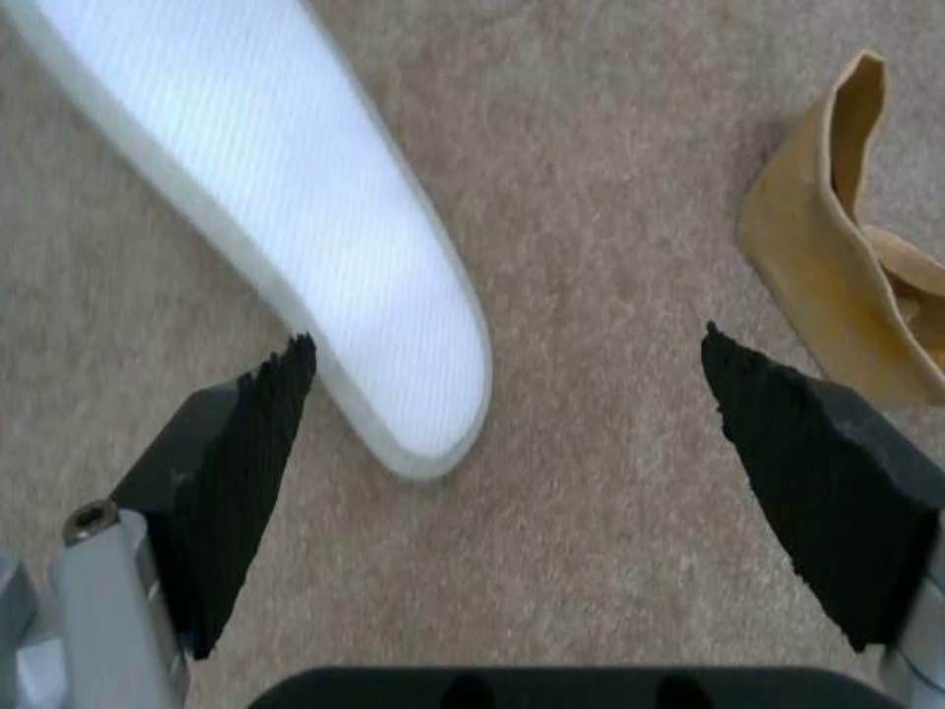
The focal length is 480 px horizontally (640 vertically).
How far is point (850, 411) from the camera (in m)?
0.086
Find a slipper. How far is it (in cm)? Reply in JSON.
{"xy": [325, 246], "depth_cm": 20.1}
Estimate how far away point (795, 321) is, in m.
0.312
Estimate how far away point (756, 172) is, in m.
0.326
